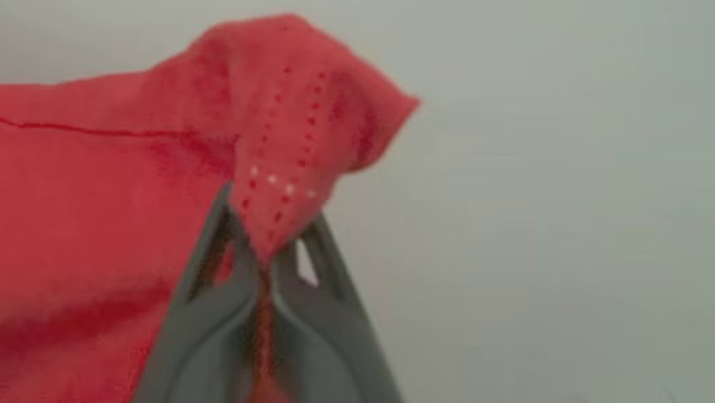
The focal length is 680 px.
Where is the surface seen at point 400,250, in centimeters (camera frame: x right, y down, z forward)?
(1.7, 2.0, 29.5)

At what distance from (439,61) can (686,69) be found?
8.0cm

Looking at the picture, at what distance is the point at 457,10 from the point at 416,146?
5.9 centimetres

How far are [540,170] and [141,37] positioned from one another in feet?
0.543

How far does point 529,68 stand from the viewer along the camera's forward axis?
9.64 inches

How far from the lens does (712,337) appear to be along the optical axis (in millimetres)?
288

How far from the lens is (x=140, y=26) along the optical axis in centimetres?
26.3

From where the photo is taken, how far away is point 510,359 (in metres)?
0.314

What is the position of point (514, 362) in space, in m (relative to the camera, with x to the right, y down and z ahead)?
(0.067, 0.070, 0.314)

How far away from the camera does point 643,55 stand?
235mm

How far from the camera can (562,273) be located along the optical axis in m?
0.286

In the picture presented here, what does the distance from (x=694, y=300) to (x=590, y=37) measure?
0.377 ft

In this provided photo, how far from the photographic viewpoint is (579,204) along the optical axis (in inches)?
10.58

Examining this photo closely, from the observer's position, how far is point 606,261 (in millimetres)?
279

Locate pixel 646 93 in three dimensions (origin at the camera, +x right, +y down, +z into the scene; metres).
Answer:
(0.097, -0.038, 0.242)

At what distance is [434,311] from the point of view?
30.8 cm
